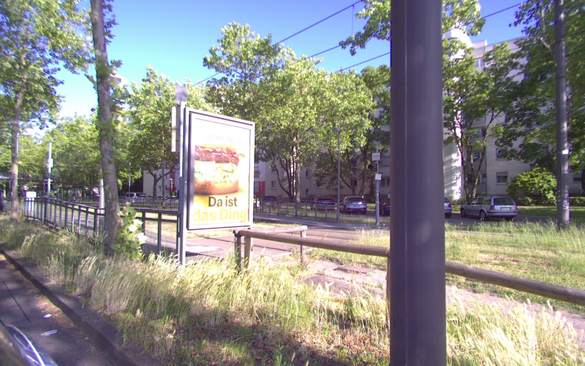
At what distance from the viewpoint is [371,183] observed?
45.1 m

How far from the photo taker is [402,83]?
6.57 ft

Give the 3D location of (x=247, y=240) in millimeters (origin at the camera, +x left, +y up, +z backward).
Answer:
(1366, -1691, -10057)

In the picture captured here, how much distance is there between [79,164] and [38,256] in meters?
58.0

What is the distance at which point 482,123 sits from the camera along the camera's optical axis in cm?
3920

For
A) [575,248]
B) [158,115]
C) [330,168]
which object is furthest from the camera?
[330,168]

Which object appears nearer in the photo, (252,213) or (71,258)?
(252,213)

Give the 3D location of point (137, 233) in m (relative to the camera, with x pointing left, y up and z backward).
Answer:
(2.59, -0.83, -5.55)

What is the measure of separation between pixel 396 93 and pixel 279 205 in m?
17.5

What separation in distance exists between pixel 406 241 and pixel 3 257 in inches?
398

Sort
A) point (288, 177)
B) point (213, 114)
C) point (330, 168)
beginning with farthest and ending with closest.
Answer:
point (288, 177), point (330, 168), point (213, 114)

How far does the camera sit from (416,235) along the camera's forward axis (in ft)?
36.1

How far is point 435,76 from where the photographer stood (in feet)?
6.25

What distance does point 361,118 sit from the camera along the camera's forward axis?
27.7 meters

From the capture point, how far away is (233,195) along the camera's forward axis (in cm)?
596

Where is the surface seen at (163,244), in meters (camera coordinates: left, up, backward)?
(3.56, -1.66, -9.16)

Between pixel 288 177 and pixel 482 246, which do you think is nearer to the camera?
pixel 482 246

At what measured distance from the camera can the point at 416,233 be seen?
36.6 ft

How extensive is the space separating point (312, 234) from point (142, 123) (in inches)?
898

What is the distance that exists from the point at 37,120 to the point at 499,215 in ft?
108

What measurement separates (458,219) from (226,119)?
20022 mm

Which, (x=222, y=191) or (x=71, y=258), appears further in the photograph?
(x=71, y=258)

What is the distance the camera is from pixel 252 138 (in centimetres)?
633
